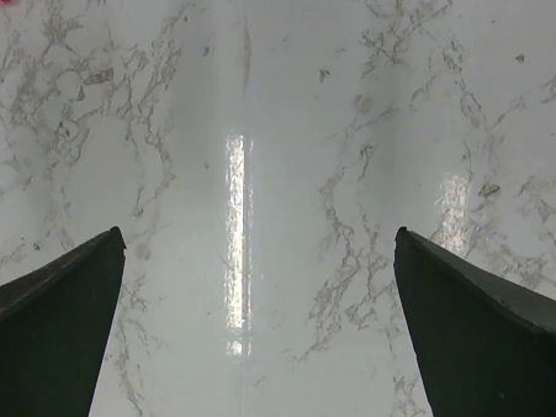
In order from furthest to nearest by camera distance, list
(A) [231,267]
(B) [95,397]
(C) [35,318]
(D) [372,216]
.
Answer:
(B) [95,397], (A) [231,267], (D) [372,216], (C) [35,318]

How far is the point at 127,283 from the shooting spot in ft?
1.22

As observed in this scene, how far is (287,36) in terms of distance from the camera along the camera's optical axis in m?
0.32

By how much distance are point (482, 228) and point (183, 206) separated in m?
0.20

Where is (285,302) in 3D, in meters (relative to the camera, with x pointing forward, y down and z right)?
(0.348, 0.066, 0.005)

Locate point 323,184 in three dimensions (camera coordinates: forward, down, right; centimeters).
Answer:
(32.7, -1.7, 3.1)

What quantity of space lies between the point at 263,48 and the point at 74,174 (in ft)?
0.57

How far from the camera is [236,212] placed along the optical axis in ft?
1.13

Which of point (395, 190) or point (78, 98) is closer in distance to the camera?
point (395, 190)

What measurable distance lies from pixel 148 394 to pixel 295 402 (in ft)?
0.39

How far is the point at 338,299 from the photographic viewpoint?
1.112 ft

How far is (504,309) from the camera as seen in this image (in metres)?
0.09

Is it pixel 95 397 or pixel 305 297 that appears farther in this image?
pixel 95 397

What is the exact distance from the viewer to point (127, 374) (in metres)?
0.39

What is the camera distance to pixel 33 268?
389 millimetres

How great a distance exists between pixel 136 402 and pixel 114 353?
0.04 metres

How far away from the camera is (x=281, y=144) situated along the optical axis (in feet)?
1.08

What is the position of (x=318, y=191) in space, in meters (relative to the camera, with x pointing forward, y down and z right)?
(0.329, -0.012, 0.027)

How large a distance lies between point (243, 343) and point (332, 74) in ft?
0.66

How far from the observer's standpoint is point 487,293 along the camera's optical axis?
0.320 ft

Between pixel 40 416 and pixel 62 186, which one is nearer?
pixel 40 416

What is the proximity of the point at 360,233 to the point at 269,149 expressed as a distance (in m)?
0.08

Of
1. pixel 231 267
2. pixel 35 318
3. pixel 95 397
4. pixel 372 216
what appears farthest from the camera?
pixel 95 397
